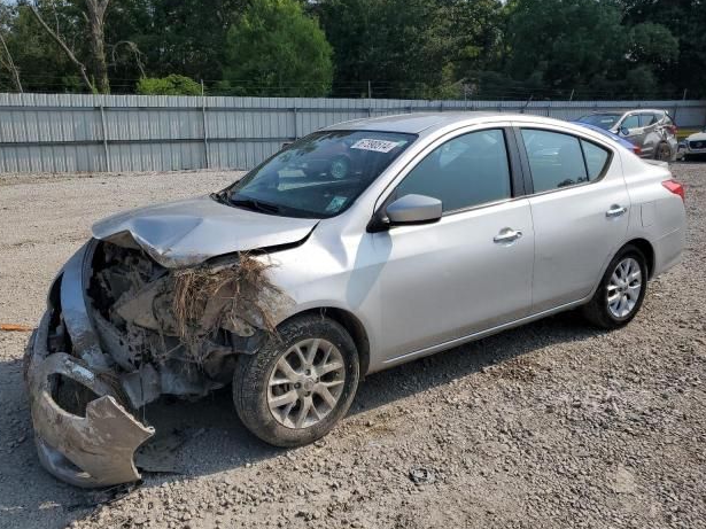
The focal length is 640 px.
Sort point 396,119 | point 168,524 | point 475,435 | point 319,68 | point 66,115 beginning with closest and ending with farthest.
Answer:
point 168,524, point 475,435, point 396,119, point 66,115, point 319,68

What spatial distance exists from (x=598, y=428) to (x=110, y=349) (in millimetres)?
2757

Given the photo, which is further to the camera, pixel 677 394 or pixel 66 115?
pixel 66 115

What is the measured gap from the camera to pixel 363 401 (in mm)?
4007

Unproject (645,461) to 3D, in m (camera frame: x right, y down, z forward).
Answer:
(1.53, 1.03, 3.33)

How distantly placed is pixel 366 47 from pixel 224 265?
114 ft

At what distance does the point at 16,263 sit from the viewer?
23.6 ft

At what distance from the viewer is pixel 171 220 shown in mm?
3442

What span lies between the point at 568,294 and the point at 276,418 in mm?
2429

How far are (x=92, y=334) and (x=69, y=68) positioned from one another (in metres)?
37.4

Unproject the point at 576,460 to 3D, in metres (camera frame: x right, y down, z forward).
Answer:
(1.18, 1.03, 3.34)

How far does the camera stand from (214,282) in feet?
9.85

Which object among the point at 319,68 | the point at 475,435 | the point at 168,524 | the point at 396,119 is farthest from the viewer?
the point at 319,68

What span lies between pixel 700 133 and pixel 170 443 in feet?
67.5

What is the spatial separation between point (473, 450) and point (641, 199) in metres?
2.72

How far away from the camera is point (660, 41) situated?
37.7 metres

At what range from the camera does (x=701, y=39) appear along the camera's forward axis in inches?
1530

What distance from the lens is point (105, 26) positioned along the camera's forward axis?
37.3 meters

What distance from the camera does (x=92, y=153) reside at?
18426 millimetres

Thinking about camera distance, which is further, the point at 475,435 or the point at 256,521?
the point at 475,435

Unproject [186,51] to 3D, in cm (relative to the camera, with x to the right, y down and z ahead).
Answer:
(-955, -1225, 3636)

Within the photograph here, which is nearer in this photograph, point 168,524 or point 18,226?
point 168,524

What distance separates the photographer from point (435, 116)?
4.37 m
